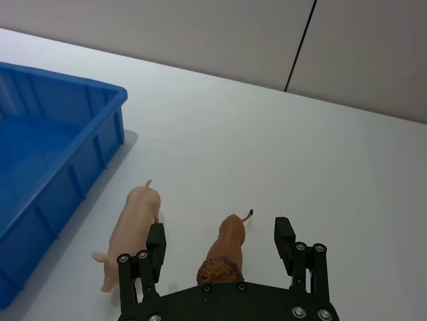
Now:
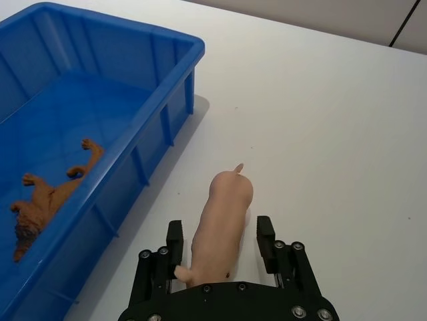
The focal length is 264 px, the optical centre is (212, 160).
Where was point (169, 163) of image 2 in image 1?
[103, 182]
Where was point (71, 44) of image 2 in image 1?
[18, 93]
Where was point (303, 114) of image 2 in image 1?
[211, 140]
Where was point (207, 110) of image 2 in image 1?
[136, 141]
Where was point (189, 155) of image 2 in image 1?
[120, 175]
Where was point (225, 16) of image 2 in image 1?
[154, 68]
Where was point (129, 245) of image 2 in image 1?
[68, 245]
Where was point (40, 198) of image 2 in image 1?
out of view
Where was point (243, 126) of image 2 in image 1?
[164, 152]
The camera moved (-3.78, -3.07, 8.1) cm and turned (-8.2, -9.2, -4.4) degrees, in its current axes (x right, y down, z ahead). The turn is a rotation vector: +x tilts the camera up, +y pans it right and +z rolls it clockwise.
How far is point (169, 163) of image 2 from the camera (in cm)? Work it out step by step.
Same point in image 1: (103, 182)
Lens distortion: small
Without the rotation = (103, 182) rotated by (8.2, 9.2, 4.4) degrees = (150, 138)
Disparity in y = 138 - 163 = -25 px
Pixels from centre = 138 - 160 = -22 px
Depth = (focal length × move down - pixels from centre × move ahead) / disparity = (264 × (-3.07) - (-22) × 8.1) / (-25) = (-810.48 - (-178.2)) / (-25) = -632.28 / (-25) = 25.3 cm
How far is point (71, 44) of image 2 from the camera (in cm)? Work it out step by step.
Same point in image 1: (18, 93)
Lens distortion: small
Without the rotation = (18, 93) rotated by (8.2, 9.2, 4.4) degrees = (76, 47)
Disparity in x = 76 - 71 = 5 px, too small to triangulate
Depth by eye ≈ 28.7 cm
